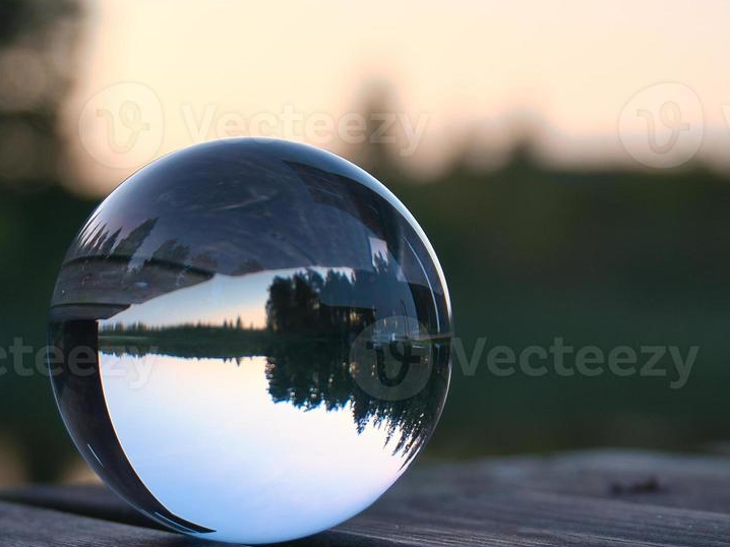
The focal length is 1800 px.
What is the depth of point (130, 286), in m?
0.355
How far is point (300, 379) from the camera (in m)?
0.346
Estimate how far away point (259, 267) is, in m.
0.347
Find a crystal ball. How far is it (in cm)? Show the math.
Location: (251, 340)
Opposite edges: (153, 519), (350, 163)
Apparent size = √((350 - 153)² + (519 - 163)²) = 407 px
True size ≈ 8.0 cm
Depth = focal length × true size / apparent size = 1800 × 8.0 / 407 = 35.4 cm
